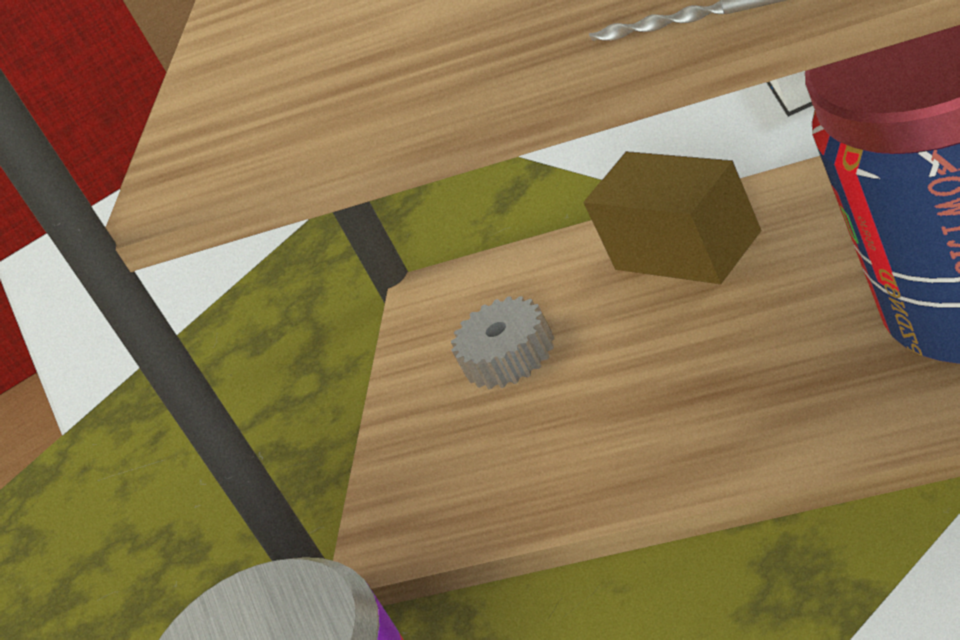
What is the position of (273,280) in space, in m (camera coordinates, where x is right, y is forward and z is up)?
(-0.089, 0.830, 0.017)

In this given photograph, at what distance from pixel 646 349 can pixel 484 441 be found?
0.215ft

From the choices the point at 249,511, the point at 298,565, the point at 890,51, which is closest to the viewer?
the point at 298,565

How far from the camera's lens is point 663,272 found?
27.63 inches

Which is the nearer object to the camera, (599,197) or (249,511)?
(249,511)

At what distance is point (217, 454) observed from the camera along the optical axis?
1.953ft

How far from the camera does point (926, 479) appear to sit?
58.5 cm

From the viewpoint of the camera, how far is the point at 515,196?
802 mm

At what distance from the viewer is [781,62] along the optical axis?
1.627 feet

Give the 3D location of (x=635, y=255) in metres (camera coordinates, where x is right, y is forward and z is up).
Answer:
(0.057, 0.705, 0.024)

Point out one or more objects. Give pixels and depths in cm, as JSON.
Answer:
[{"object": "block", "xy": [673, 216], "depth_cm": 67.4}]

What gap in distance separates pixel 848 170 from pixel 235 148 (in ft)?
0.60

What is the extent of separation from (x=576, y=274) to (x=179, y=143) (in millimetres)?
191

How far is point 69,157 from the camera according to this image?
2.63 metres

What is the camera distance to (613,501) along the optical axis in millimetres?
623

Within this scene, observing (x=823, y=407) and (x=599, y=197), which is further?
(x=599, y=197)

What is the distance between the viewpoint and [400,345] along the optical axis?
73.8cm

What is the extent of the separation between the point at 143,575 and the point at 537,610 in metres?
0.17
